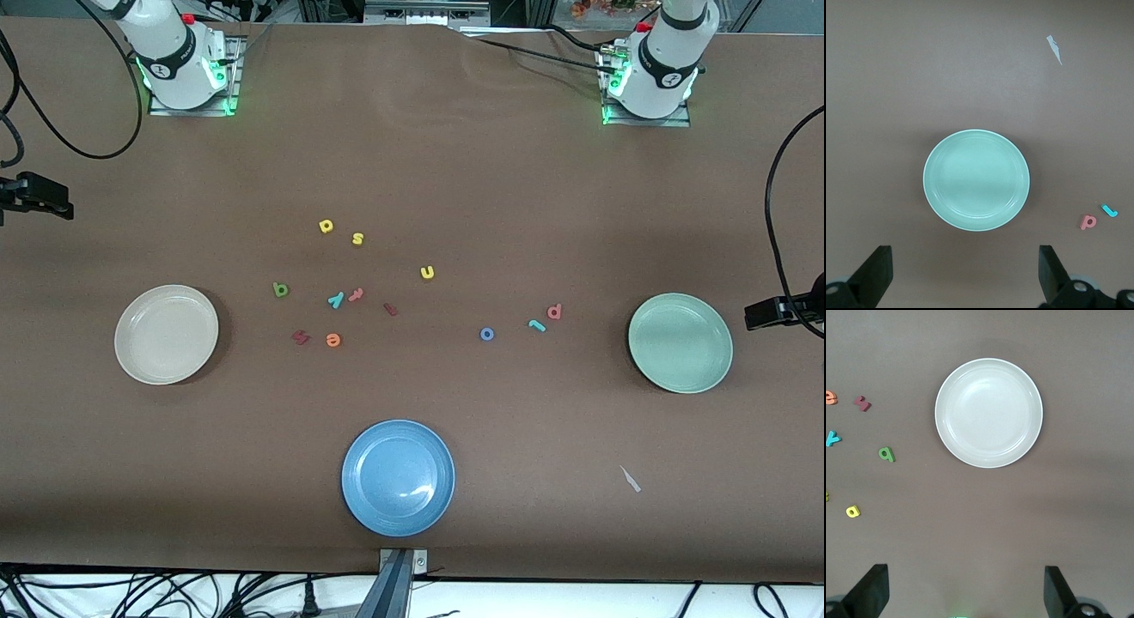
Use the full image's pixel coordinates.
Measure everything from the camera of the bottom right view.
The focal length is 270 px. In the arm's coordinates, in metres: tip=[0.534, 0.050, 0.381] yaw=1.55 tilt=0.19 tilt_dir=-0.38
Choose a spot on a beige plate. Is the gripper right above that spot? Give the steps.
Beige plate: at (989, 413)
Where the gripper would land: (991, 450)
Error right in the picture ≈ -0.003 m
Error up in the picture ≈ 0.071 m
Picture right, in the arm's axes = (cos(yaw), sin(yaw)) = (cos(1.55), sin(1.55)) = (0.021, 1.000)
Picture up, in the arm's axes = (-sin(yaw), cos(yaw)) = (-1.000, 0.021)
Move = error right × picture right + error up × picture up = -0.003 × (0.021, 1.000) + 0.071 × (-1.000, 0.021) = (-0.071, -0.002) m
Target = tip + move = (0.534, 0.050) + (-0.071, -0.002) = (0.463, 0.048) m
Length of the move = √((-0.071)² + (-0.002)²) = 0.071 m
Lined up (within 0.02 m)? 0.071 ≥ 0.02, so no
